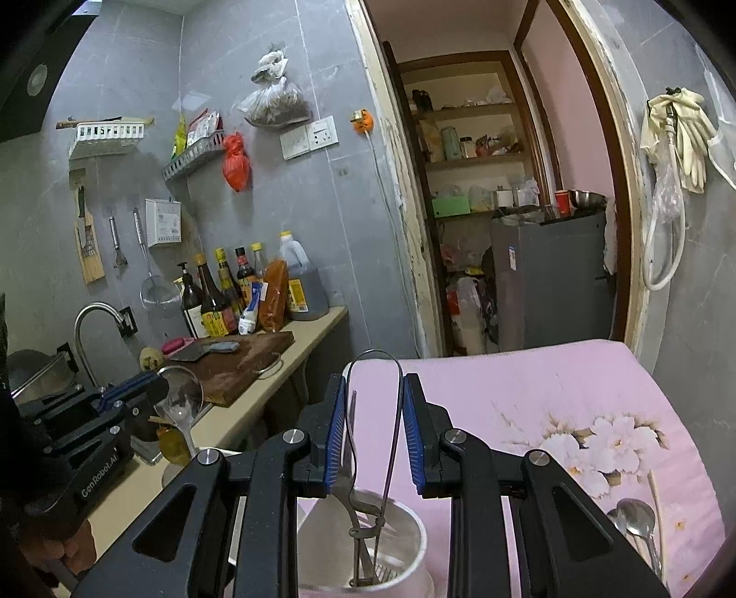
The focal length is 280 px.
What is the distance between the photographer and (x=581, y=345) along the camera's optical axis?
1.184ft

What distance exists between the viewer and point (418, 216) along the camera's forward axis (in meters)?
0.71

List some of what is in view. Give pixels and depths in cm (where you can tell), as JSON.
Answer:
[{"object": "pink floral cloth", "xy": [552, 404], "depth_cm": 28.9}, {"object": "white utensil holder", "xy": [410, 520], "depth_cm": 10.5}, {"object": "faucet", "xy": [78, 328]}]

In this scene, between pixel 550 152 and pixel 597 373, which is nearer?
pixel 597 373

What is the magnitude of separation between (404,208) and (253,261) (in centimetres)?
49.6

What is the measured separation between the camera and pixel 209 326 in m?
0.73

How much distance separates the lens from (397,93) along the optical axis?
2.143ft

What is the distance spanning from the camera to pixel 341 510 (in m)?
0.14

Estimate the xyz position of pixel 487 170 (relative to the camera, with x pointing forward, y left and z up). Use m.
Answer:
(1.709, -0.835, 0.995)

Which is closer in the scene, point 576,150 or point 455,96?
point 576,150

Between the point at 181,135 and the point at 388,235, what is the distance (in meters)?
0.80

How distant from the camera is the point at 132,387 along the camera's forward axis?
0.13 metres

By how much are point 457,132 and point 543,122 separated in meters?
0.64

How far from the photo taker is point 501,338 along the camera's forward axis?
150.6cm

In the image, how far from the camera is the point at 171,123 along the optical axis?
0.70 metres

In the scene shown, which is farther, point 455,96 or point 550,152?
point 455,96

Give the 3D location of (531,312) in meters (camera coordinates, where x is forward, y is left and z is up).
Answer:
(1.030, -0.663, -0.006)

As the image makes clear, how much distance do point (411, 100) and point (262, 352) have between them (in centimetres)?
194.4
